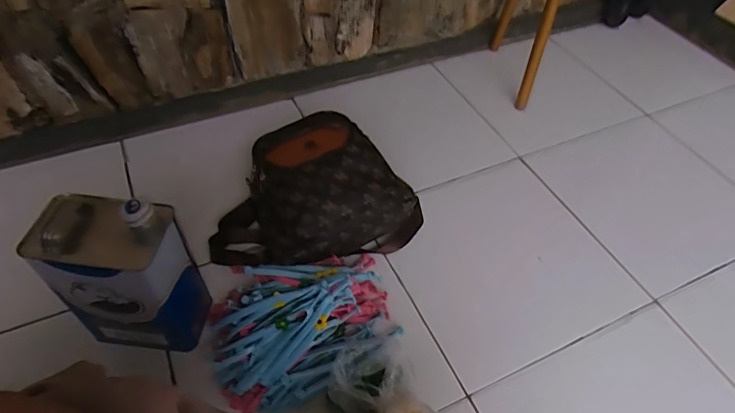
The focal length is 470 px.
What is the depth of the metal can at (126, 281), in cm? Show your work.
Edge pixels: (18, 254), (191, 254)
Actual span: about 25.5 cm
Span in the image = 191 - 18 = 173 px
Depth = focal length * actual span / span in the image = 470 * 25.5 / 173 = 69.3 cm
